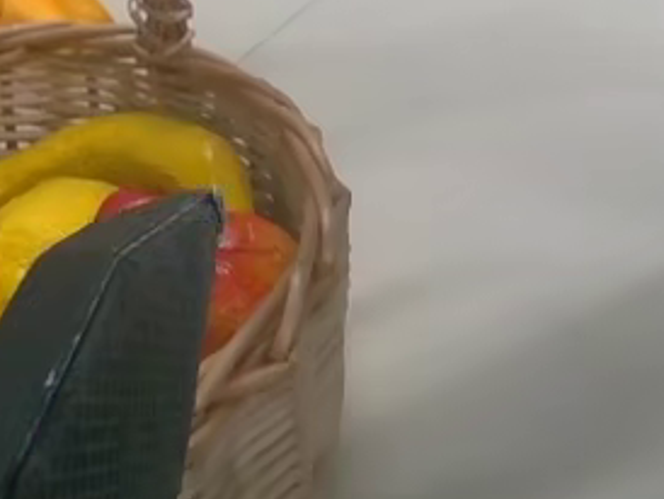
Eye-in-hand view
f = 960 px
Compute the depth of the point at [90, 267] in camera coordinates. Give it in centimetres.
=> about 7.6 cm
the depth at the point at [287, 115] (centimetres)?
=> about 32.2 cm
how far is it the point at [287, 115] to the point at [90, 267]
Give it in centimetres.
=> about 25.1 cm
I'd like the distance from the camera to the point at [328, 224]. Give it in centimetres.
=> about 27.6 cm
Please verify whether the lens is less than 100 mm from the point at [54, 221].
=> no
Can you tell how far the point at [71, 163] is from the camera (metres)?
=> about 0.349 m
